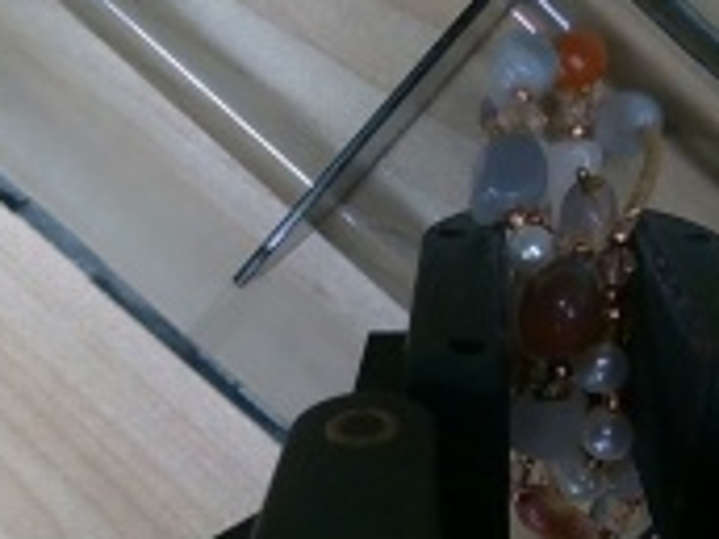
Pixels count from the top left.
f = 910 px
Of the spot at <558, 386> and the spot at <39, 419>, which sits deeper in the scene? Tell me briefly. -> I think the spot at <39, 419>.
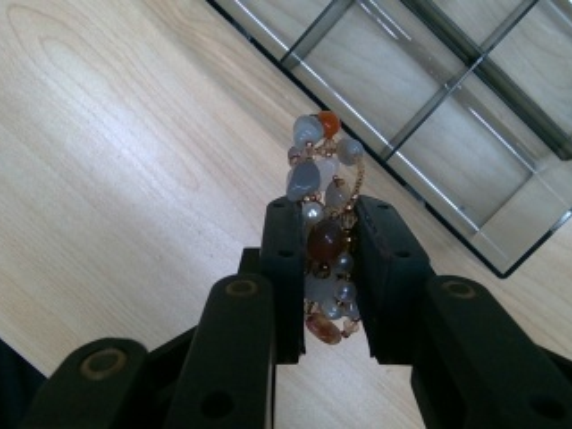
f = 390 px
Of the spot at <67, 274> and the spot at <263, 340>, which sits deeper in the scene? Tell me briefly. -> I think the spot at <67, 274>.
